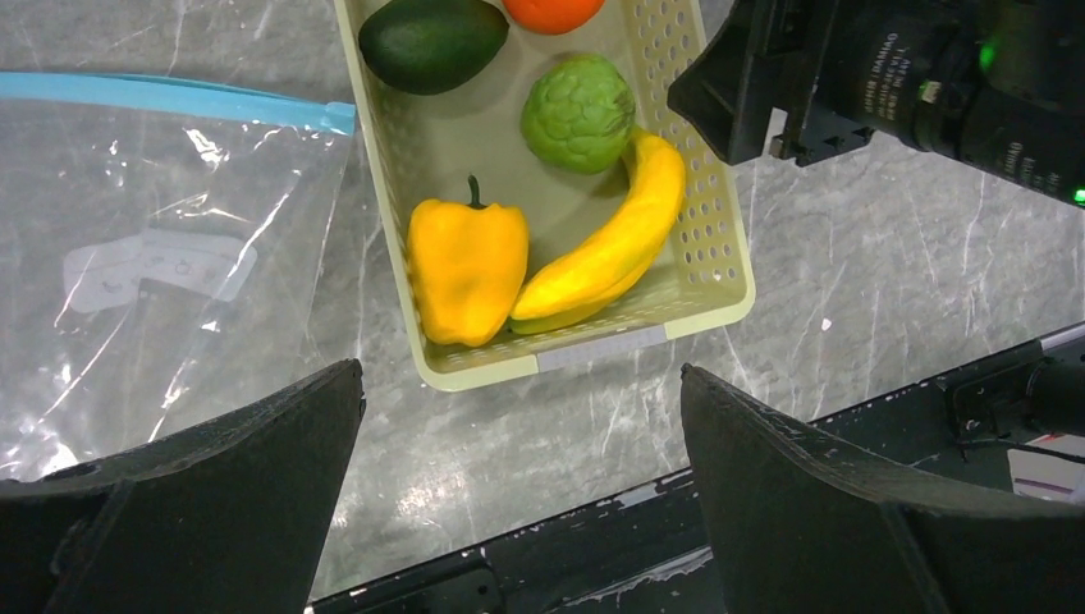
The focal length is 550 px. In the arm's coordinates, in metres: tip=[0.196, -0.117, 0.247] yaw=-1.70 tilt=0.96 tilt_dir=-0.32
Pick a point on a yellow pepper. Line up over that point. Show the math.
Yellow pepper: at (465, 237)
Spot straight below the gripper: (448, 351)
Error right in the image: about 0.004 m
Error up in the image: about 0.066 m
Image right, in the arm's axes = (cos(yaw), sin(yaw)) = (cos(-1.70), sin(-1.70)) = (-0.129, -0.992)
Image up, in the arm's axes = (-sin(yaw), cos(yaw)) = (0.992, -0.129)
Move = error right * image right + error up * image up = 0.004 * (-0.129, -0.992) + 0.066 * (0.992, -0.129) = (0.065, -0.012) m
Goal = tip + move = (0.196, -0.117) + (0.065, -0.012) = (0.261, -0.129) m
Length of the move = sqrt(0.065^2 + (-0.012)^2) = 0.066 m
Lined up to begin with (within 0.02 m)? 0.066 >= 0.02, so no
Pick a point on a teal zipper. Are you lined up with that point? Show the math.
Teal zipper: at (145, 92)
Spot straight below the gripper: (448, 351)
Error right in the image: about -0.161 m
Error up in the image: about 0.133 m
Image right, in the arm's axes = (cos(yaw), sin(yaw)) = (cos(-1.70), sin(-1.70)) = (-0.129, -0.992)
Image up, in the arm's axes = (-sin(yaw), cos(yaw)) = (0.992, -0.129)
Move = error right * image right + error up * image up = -0.161 * (-0.129, -0.992) + 0.133 * (0.992, -0.129) = (0.153, 0.143) m
Goal = tip + move = (0.196, -0.117) + (0.153, 0.143) = (0.349, 0.026) m
Length of the move = sqrt(0.153^2 + 0.143^2) = 0.209 m
Lined up (within 0.02 m)? 0.209 >= 0.02, so no
